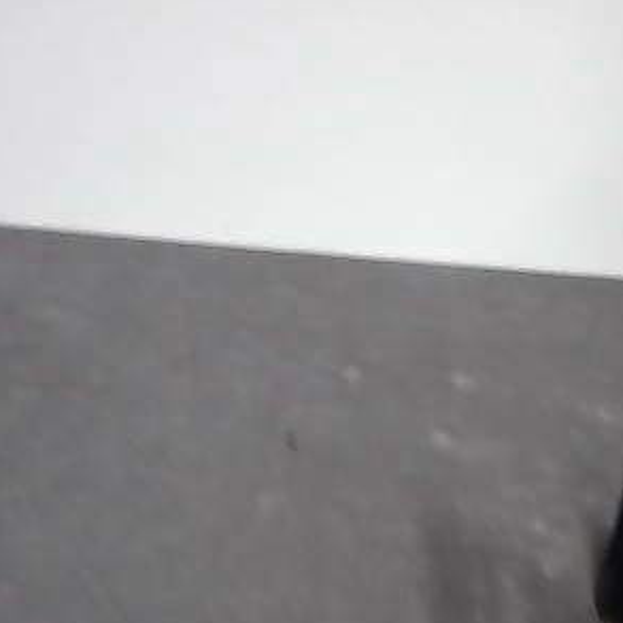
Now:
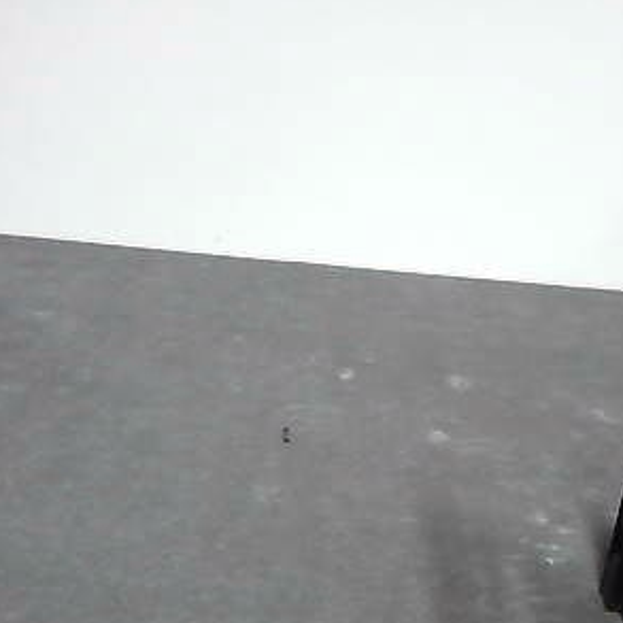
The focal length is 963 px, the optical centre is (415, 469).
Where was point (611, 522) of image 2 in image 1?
[607, 531]
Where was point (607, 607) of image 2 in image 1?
[601, 619]
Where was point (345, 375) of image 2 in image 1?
[350, 375]
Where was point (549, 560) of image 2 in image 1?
[546, 570]
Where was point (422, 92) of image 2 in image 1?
[426, 83]
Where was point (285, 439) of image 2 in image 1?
[290, 444]
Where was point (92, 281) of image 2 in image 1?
[101, 278]
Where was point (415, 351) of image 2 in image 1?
[419, 349]
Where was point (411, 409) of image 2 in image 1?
[414, 411]
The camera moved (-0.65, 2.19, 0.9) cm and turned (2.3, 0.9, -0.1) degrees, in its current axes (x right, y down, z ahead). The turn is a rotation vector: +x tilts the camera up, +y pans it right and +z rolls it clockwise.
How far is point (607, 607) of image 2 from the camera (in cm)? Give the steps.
Match in image 1: (601, 619)
Lens distortion: small
Without the rotation = (601, 619) rotated by (-2.3, -0.9, 0.1) degrees = (586, 659)
Shift in y = 659 − 607 = 52 px
Pixels from centre = 659 − 469 = 190 px
Depth = (focal length × move down − pixels from centre × move ahead) ÷ shift = (963 × 2.19 − 190 × 0.9) ÷ 52 = (2108.97 − 171) ÷ 52 = 1937.97 ÷ 52 = 37.3 cm
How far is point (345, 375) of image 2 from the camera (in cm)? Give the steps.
Match in image 1: (350, 375)
Lens distortion: small
Without the rotation = (350, 375) rotated by (-2.3, -0.9, 0.1) degrees = (335, 414)
Shift in y = 414 − 375 = 39 px
Pixels from centre = 414 − 469 = -55 px
Depth = (focal length × move down − pixels from centre × move ahead) ÷ shift = (963 × 2.19 − (-55) × 0.9) ÷ 39 = (2108.97 − (-49.5)) ÷ 39 = 2158.47 ÷ 39 = 55.3 cm
